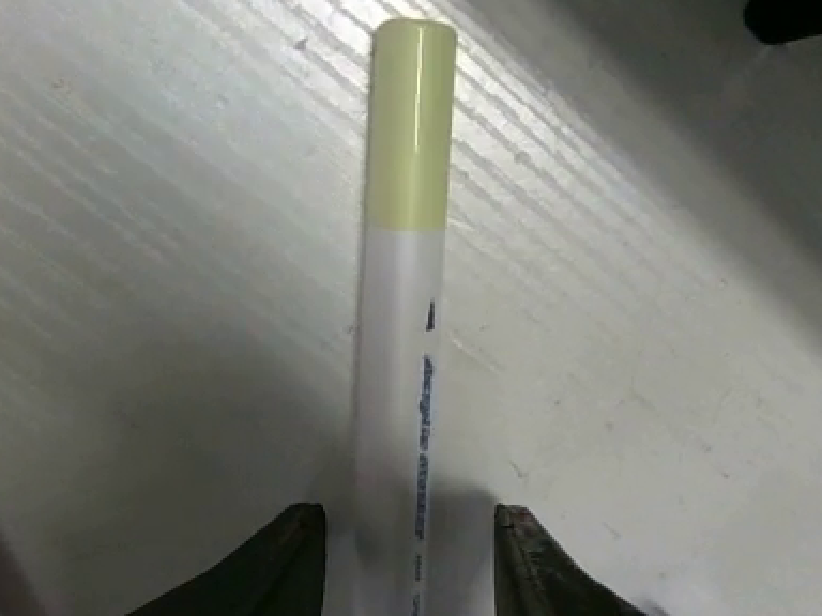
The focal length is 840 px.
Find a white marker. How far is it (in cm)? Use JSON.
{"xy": [416, 50], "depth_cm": 12.8}
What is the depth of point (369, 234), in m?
0.14
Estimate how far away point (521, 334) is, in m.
0.15
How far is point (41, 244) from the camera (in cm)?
13.0
